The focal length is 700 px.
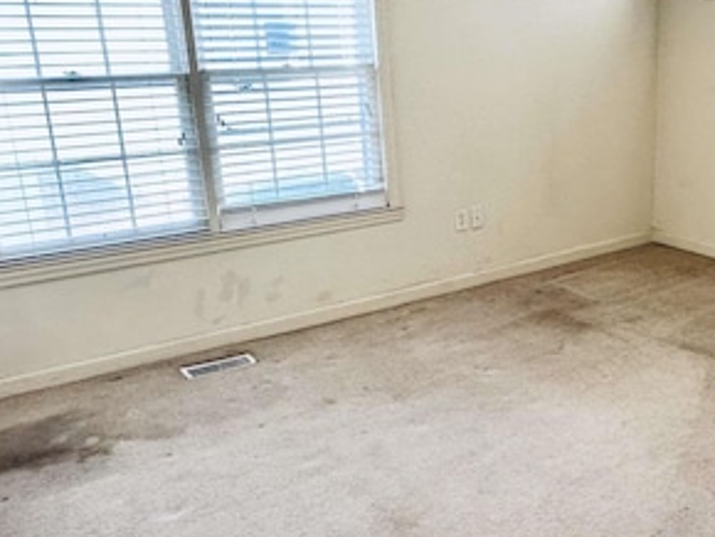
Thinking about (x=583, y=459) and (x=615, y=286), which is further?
(x=615, y=286)

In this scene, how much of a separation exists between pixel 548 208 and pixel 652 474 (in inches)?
90.2

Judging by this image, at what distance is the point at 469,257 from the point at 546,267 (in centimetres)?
58

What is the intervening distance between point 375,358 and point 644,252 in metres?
2.21

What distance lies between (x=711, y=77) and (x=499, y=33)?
1372 mm

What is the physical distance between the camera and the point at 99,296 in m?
3.27

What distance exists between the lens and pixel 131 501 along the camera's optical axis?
238 cm

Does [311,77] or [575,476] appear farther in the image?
[311,77]

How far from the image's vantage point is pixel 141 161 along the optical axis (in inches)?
127

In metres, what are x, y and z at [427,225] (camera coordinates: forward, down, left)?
(3.86, -0.24, -0.41)

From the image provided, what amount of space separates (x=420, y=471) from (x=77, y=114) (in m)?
2.01

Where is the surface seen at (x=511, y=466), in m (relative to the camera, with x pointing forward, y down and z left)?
(2.29, 0.65, -0.52)

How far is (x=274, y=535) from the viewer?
2.12m

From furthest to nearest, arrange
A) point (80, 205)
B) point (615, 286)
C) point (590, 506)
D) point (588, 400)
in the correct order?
point (615, 286), point (80, 205), point (588, 400), point (590, 506)

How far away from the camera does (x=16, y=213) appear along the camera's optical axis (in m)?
3.10

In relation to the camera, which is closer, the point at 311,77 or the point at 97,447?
the point at 97,447

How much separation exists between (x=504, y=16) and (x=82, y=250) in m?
2.41

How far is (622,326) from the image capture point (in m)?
3.30

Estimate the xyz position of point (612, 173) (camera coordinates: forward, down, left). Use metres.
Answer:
(4.32, -0.62, -1.67)

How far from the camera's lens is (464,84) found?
12.3 feet

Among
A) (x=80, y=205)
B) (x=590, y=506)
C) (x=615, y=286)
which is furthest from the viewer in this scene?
(x=615, y=286)

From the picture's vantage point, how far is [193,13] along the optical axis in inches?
124

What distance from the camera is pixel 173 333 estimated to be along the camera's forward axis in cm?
344
